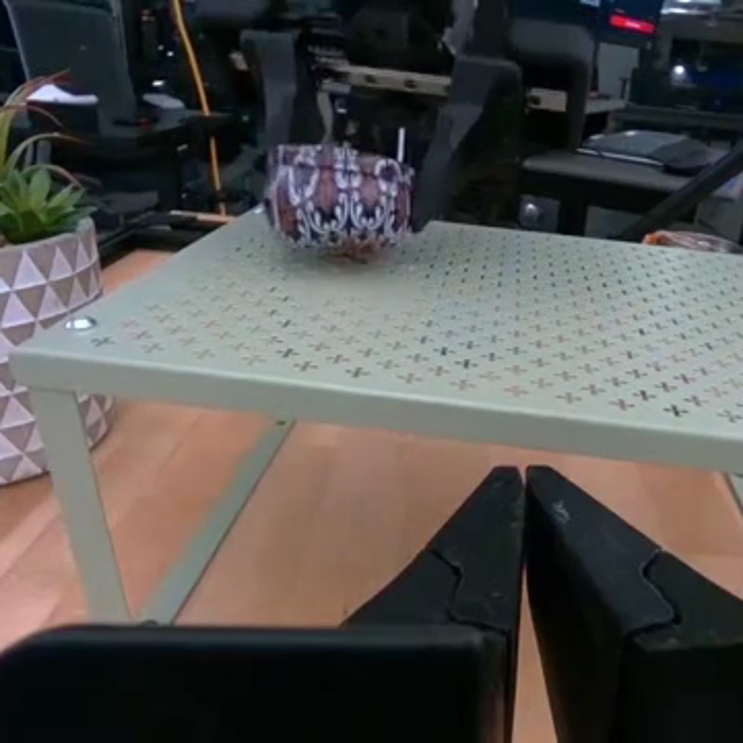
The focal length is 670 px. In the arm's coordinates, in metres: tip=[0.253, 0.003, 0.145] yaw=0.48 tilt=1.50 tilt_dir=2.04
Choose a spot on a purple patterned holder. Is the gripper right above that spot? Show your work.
Purple patterned holder: at (337, 197)
Where the gripper would land: (496, 611)
Error right in the image ~ -0.056 m
Error up in the image ~ 0.166 m
Image right, in the arm's axes = (cos(yaw), sin(yaw)) = (cos(0.48), sin(0.48)) = (0.887, 0.462)
Image up, in the arm's axes = (-sin(yaw), cos(yaw)) = (-0.462, 0.887)
Move = error right * image right + error up * image up = -0.056 * (0.887, 0.462) + 0.166 * (-0.462, 0.887) = (-0.126, 0.121) m
Goal = tip + move = (0.253, 0.003) + (-0.126, 0.121) = (0.127, 0.124) m
Length of the move = sqrt((-0.126)**2 + 0.121**2) = 0.175 m
Lined up (within 0.02 m)? 0.175 >= 0.02, so no
